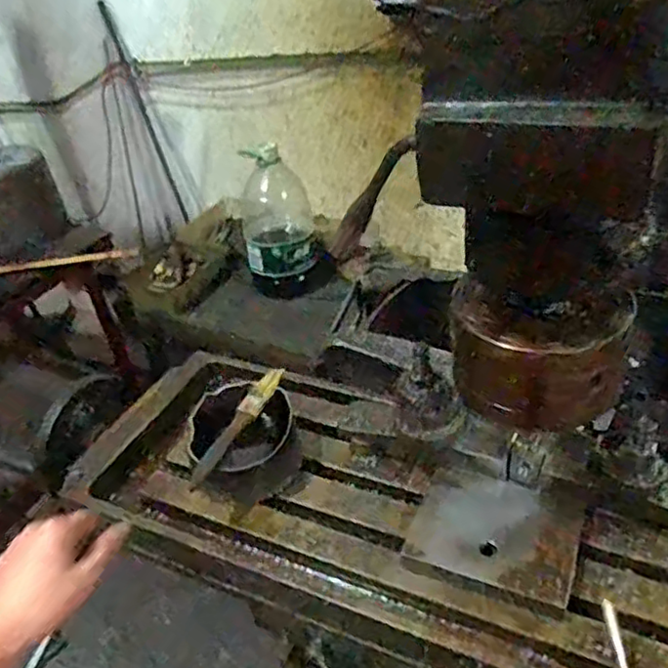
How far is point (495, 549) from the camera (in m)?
0.528
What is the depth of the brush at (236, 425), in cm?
61.1
